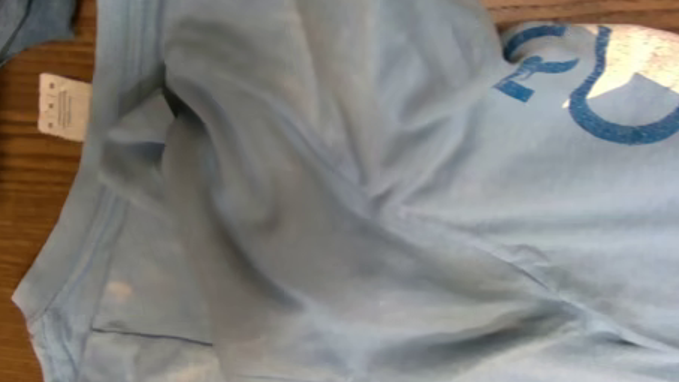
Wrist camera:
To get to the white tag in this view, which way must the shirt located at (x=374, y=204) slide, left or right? left
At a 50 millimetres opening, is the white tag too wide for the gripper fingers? no
